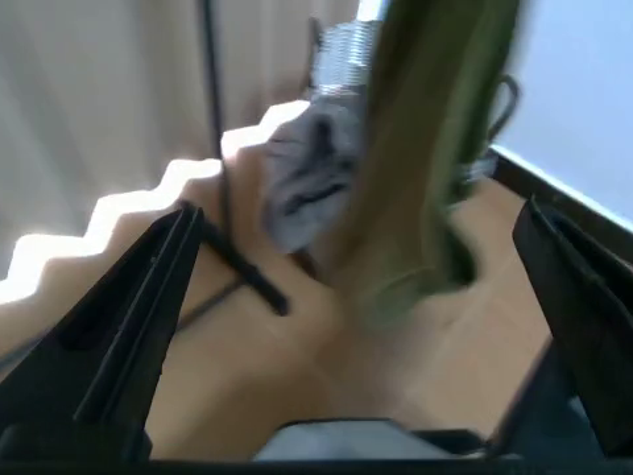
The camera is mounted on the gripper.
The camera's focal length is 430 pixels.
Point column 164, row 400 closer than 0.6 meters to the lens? no
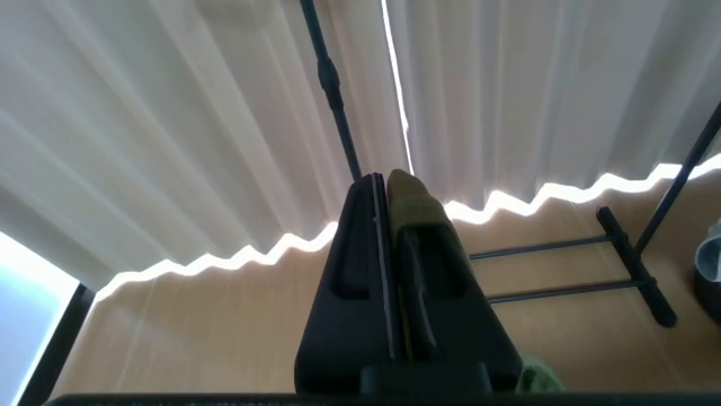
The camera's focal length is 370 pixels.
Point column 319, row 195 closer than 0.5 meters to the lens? no
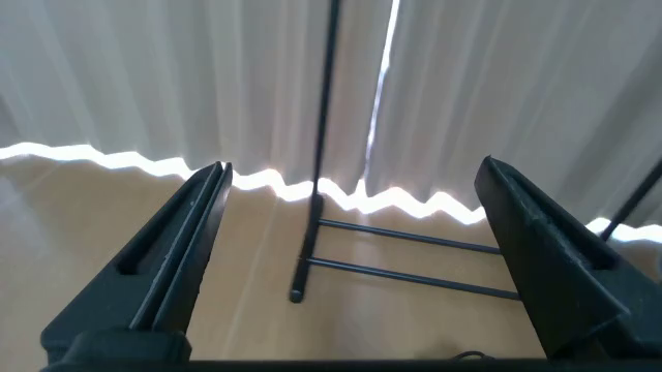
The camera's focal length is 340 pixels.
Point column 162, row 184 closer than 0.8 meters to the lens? no
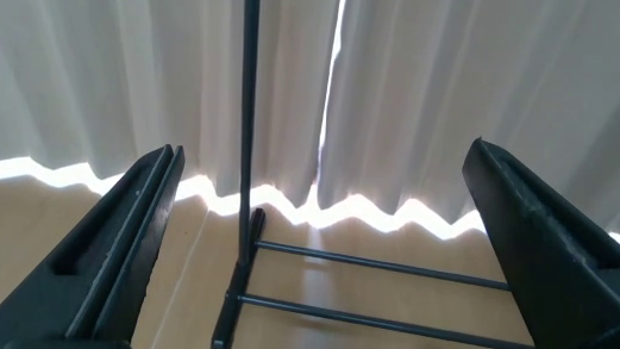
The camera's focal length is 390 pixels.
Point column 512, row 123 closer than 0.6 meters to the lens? no
